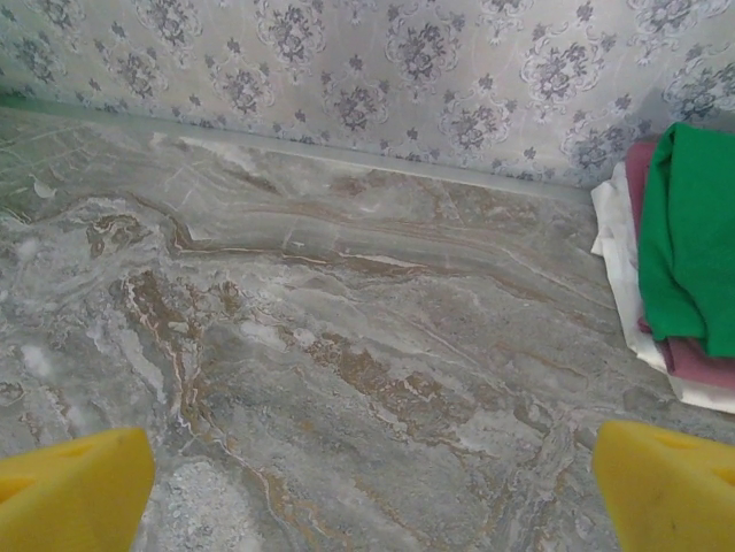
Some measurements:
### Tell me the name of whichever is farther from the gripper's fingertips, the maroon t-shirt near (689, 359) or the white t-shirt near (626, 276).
the white t-shirt

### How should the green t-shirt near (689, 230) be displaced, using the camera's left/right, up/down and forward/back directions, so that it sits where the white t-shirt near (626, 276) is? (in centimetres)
left: 2.6 centimetres, then down: 3.3 centimetres, then forward: 3.4 centimetres

